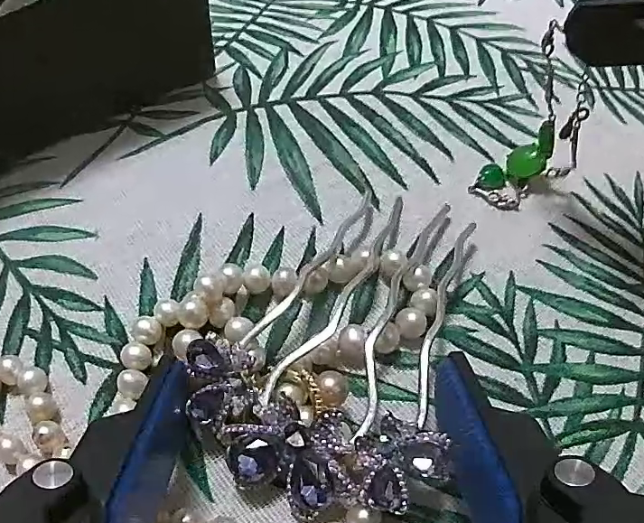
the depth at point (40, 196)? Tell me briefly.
Measured from the camera, point (40, 196) is 16.8 cm away.
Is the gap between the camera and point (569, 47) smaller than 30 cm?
yes
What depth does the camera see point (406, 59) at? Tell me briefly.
Point (406, 59) has a depth from the camera of 21.7 cm.
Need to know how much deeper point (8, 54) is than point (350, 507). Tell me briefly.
The front-to-back separation from point (350, 507) back to point (8, 54) is 3.3 cm.
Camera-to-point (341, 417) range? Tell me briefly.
From where the picture was taken, point (341, 417) is about 12.4 cm away.
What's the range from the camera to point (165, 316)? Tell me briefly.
Point (165, 316) appears at a camera distance of 13.9 cm.
